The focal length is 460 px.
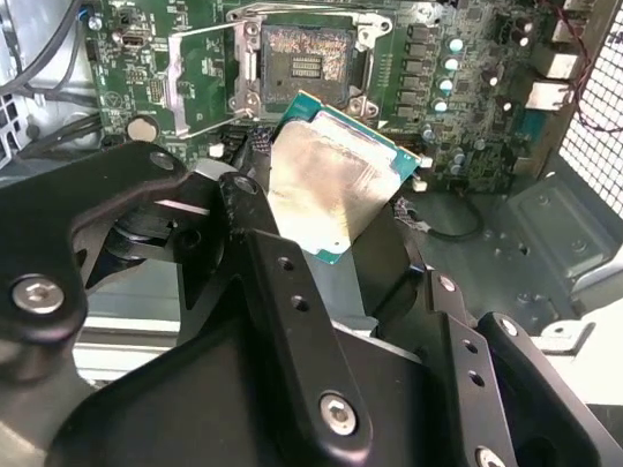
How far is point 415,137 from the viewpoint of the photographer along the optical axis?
12.91 inches

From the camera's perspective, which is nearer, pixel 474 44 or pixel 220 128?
pixel 474 44

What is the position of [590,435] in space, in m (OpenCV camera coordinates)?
(0.052, 0.038, 0.088)

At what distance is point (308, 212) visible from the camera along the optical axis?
0.499ft

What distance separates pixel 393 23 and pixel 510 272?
169mm

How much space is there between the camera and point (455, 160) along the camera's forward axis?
332mm

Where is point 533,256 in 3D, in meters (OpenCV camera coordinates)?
(0.130, 0.013, 0.273)

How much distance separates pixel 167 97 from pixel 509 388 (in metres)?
0.275

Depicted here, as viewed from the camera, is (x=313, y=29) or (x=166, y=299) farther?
(x=313, y=29)

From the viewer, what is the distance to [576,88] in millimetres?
277

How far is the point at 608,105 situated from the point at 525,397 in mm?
218

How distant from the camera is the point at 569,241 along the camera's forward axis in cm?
25.6

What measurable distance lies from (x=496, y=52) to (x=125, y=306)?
271 mm

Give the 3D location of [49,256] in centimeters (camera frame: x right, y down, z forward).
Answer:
(-3.8, 0.3, 6.5)

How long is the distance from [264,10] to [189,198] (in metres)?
0.210

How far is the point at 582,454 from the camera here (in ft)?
0.283

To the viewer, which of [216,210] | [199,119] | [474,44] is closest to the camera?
[216,210]

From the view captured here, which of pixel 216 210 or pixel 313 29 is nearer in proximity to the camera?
pixel 216 210

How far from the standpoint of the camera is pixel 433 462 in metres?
0.071

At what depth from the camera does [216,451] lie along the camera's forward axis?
5.8 cm

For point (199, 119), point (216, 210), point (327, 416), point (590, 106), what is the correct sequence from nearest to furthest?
point (327, 416), point (216, 210), point (590, 106), point (199, 119)

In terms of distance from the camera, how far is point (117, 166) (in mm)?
91
